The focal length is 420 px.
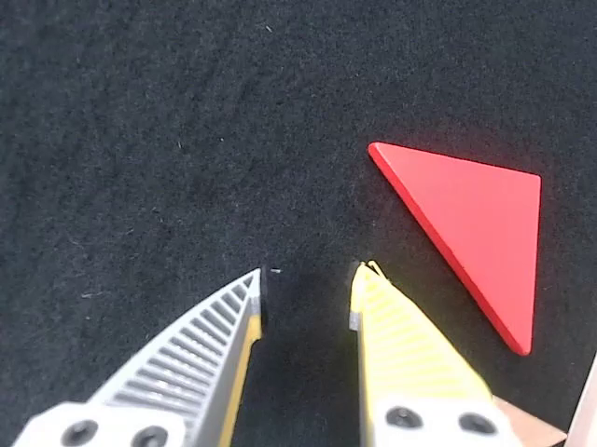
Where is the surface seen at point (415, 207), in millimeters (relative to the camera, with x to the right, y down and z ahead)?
(48, -4, 159)

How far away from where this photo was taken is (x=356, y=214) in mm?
159

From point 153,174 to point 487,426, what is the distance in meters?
0.123

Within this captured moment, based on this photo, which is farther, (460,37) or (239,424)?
(460,37)

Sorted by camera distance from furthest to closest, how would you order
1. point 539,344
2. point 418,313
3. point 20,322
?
1. point 539,344
2. point 20,322
3. point 418,313

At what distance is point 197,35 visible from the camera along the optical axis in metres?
0.159

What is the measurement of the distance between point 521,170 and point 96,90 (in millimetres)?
166

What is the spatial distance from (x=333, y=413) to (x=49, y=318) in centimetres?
10.0

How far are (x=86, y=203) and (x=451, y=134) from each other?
0.455 ft

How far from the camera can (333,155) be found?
16.1 cm

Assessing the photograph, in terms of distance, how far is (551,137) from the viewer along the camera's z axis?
17.6 centimetres

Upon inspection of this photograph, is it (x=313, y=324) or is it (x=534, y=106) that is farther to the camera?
(x=534, y=106)

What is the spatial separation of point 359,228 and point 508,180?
62 mm

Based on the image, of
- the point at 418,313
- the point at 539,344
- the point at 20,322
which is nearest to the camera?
the point at 418,313

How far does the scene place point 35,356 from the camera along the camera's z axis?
0.448 ft

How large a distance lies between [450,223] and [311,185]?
0.176 ft

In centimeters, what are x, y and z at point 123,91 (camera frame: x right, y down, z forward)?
(-5.9, -4.5, 15.2)

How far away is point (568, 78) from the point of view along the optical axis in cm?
18.1

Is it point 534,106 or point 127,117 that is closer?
point 127,117

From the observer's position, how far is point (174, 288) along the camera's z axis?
14.6 cm

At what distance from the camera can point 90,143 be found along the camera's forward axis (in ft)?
0.486

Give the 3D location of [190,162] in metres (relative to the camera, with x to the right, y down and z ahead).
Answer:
(-0.035, -0.020, 0.153)

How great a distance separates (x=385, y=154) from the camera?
0.526ft
